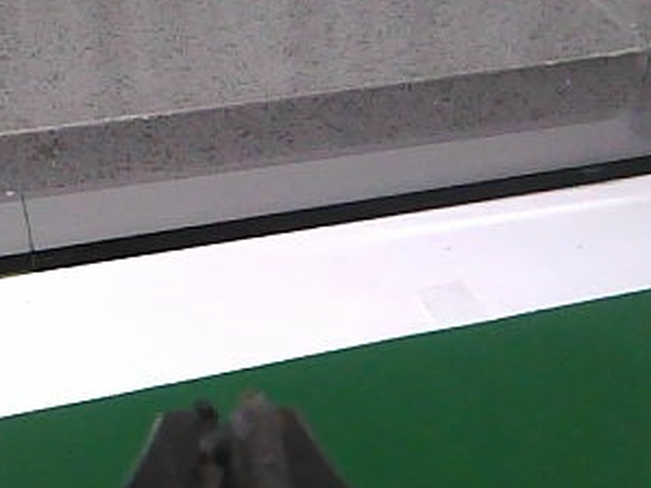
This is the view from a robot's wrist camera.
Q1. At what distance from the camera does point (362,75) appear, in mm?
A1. 617 millimeters from the camera.

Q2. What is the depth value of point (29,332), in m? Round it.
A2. I'd estimate 0.58 meters.

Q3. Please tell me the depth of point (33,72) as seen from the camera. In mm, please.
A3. Approximately 623 millimeters.

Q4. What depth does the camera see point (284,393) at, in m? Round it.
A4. Maybe 0.44 meters.

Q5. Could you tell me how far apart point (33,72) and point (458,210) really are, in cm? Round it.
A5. My estimate is 27 centimeters.

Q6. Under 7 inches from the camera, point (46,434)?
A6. no

